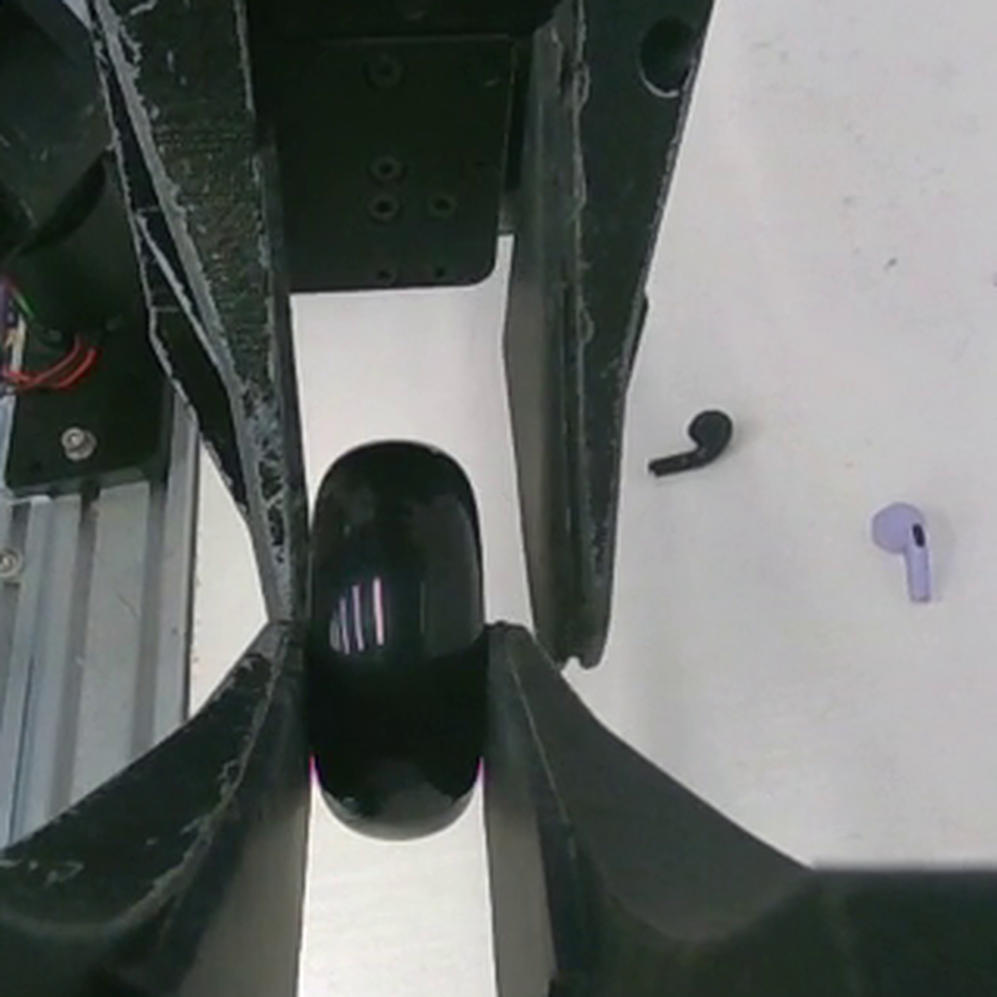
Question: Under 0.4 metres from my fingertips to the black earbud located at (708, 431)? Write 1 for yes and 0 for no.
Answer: 1

